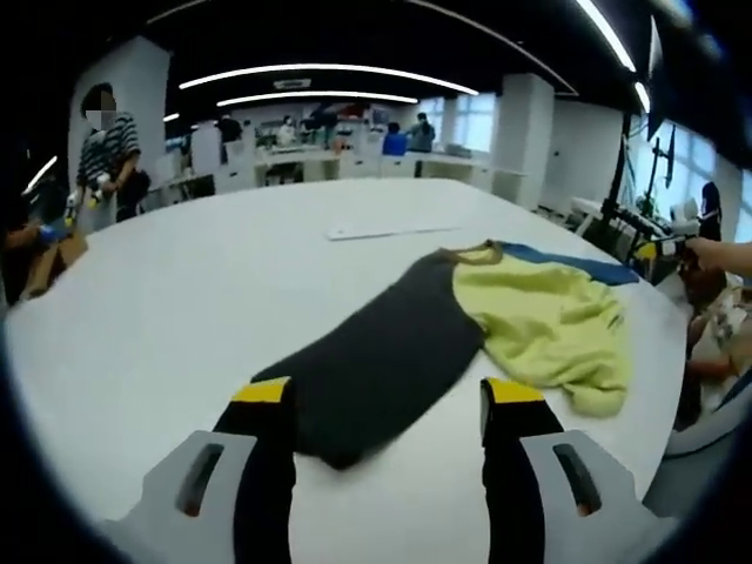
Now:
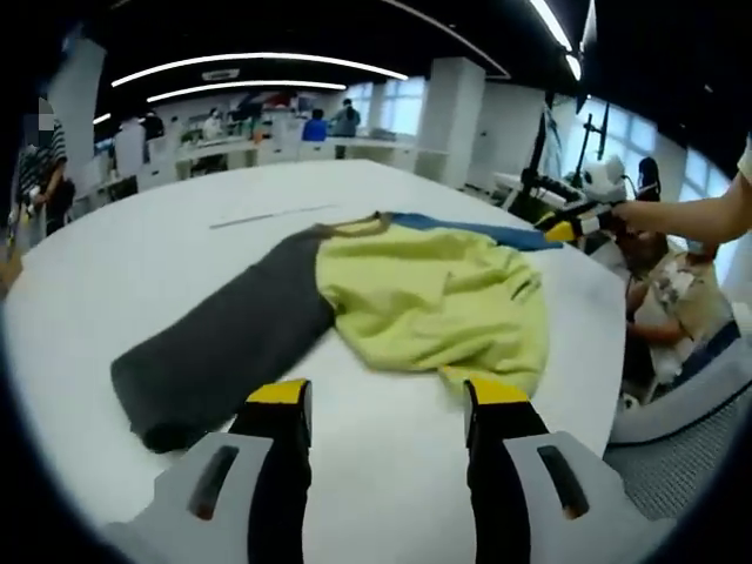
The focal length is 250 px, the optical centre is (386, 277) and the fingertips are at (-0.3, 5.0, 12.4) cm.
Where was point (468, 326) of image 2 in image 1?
[581, 352]
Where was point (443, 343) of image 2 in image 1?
[565, 365]
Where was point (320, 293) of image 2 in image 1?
[471, 318]
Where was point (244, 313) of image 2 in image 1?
[400, 332]
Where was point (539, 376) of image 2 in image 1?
[625, 394]
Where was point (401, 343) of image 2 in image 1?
[537, 364]
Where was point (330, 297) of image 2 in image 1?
[482, 323]
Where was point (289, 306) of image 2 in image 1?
[442, 328]
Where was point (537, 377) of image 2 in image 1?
[624, 395]
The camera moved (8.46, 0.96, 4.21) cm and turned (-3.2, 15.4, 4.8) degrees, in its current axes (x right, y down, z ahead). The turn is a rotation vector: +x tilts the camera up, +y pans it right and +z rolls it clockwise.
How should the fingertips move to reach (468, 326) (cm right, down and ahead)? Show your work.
In image 1: (581, 352)
Lens distortion: too large to triangulate
Depth ≈ 20.5 cm
Right of the camera ≈ 7.1 cm
Down from the camera ≈ 4.2 cm
Offset = (right, down, depth) - fingertips = (7.1, 4.2, 20.5) - (-0.3, 5.0, 12.4) = (7.4, -0.8, 8.1) cm
Between the fingers? no
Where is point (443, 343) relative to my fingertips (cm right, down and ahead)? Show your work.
In image 1: (565, 365)
Lens distortion: too large to triangulate
Depth ≈ 19.3 cm
Right of the camera ≈ 4.6 cm
Down from the camera ≈ 5.3 cm
Offset = (right, down, depth) - fingertips = (4.6, 5.3, 19.3) - (-0.3, 5.0, 12.4) = (4.9, 0.3, 6.9) cm
Between the fingers? no
